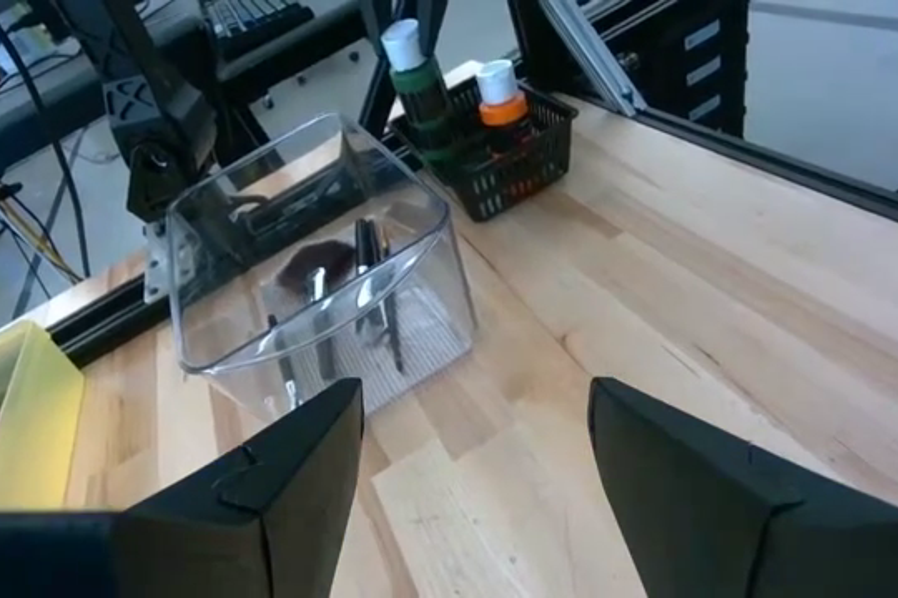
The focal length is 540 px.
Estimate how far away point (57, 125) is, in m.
0.817
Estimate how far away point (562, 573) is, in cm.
23.0
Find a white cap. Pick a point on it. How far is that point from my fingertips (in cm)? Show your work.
Where the fingertips would meet: at (478, 398), depth ≈ 11.0 cm
White cap: at (496, 77), depth ≈ 37.6 cm
Forward = object depth - fingertip depth = 37.6 - 11.0 = 26.6 cm
Right of the fingertips ≈ 3.7 cm
Down from the fingertips ≈ -17.8 cm
Straight-line distance = √(forward² + right² + down²) = √(26.6² + 3.7² + (-17.8)²) = 32.2 cm
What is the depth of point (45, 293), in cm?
287.1
